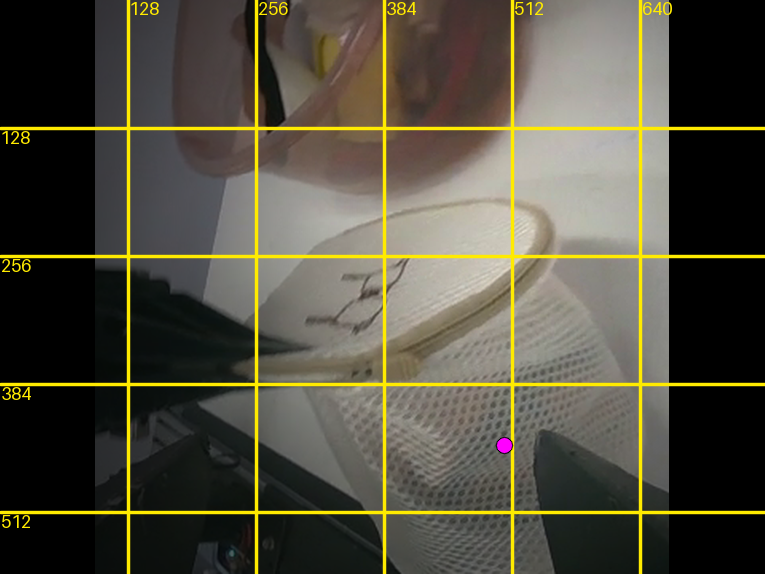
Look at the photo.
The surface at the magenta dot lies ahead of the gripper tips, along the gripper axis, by 6.2 centimetres.
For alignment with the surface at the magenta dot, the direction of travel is right.
